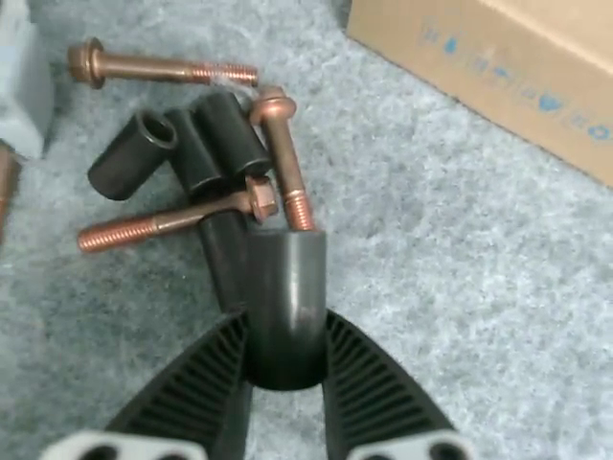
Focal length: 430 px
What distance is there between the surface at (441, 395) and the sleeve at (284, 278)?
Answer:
approx 9.0 cm
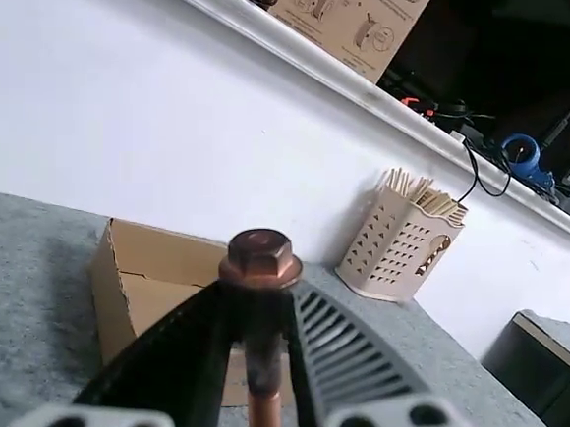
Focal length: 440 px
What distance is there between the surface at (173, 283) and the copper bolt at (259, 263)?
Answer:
approx 33.4 cm
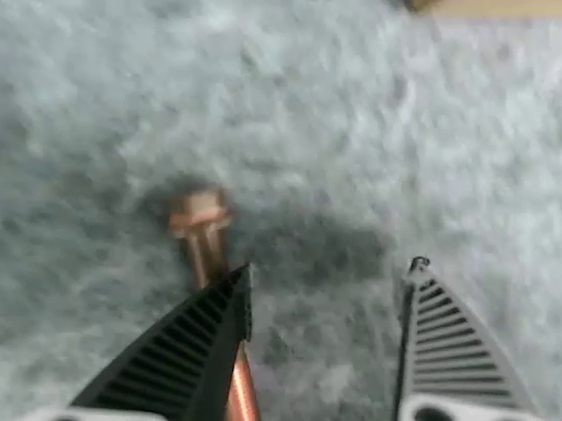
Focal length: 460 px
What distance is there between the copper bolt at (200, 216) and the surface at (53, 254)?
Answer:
approx 4.2 cm
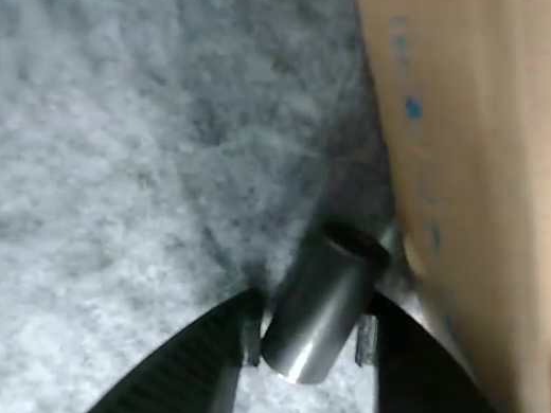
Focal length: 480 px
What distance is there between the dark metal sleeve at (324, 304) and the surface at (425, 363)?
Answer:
approx 3.2 cm
